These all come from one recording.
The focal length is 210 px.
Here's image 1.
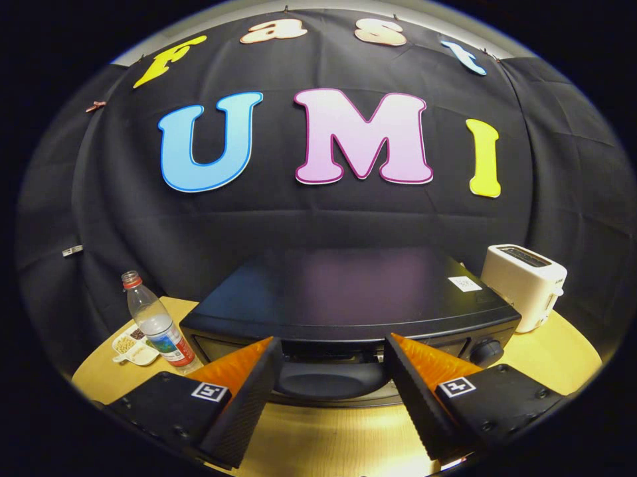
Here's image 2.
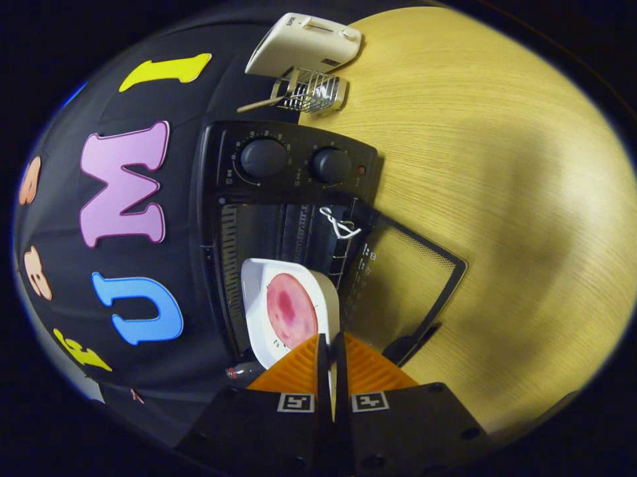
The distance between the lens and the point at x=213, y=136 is 12 cm.
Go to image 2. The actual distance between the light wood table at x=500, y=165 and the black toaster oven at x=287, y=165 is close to 18 cm.
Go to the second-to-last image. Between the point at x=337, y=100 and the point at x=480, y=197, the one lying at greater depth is the point at x=480, y=197.
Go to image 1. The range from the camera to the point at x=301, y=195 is 54 cm.
